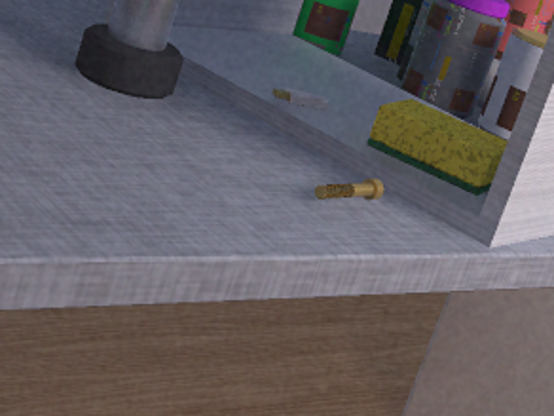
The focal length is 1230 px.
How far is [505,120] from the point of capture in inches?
46.37

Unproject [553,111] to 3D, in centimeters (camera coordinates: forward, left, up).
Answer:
(85.9, -19.5, 6.8)

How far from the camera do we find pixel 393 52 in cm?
140.7

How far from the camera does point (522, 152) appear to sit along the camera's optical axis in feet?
2.814

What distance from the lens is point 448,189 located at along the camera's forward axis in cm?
92.7

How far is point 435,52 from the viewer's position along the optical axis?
3.981ft

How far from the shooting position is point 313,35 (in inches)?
51.26

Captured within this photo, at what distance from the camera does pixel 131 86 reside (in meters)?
0.943

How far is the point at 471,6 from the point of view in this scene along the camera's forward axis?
1193mm

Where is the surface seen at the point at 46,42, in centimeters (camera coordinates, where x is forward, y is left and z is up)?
(101.6, 18.7, 13.5)

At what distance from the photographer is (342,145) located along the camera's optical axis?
95.4cm
